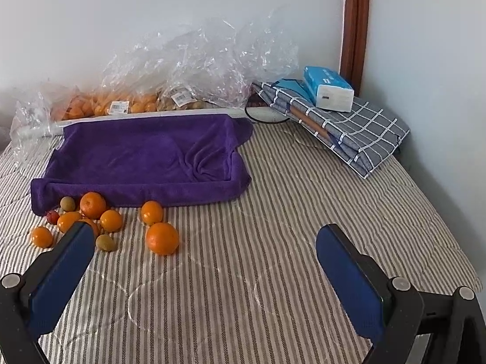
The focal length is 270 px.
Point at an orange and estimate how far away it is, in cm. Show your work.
Position in the image: (161, 237)
Endpoints: (145, 238), (179, 238)
Size in the image = 179 - 145 = 34 px
True size: about 4.3 cm
Distance = focal length * true size / size in the image = 270 * 4.3 / 34 = 34.1 cm
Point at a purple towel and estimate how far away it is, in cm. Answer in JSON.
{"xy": [181, 159], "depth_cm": 48.0}
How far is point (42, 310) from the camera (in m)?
0.06
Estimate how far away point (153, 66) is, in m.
0.65
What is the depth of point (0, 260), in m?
0.31
